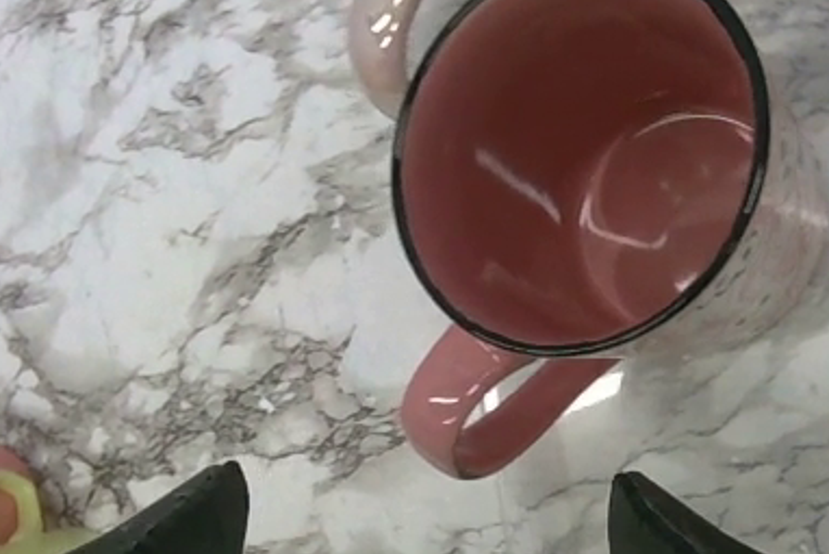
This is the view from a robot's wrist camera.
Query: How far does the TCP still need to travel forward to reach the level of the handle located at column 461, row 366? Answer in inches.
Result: Around 2.1 inches.
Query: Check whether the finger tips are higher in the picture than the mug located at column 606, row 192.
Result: No.
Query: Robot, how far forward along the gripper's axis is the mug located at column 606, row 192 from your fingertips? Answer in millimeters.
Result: Around 154 millimeters.
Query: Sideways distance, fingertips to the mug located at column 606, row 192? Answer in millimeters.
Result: 58 millimeters right.
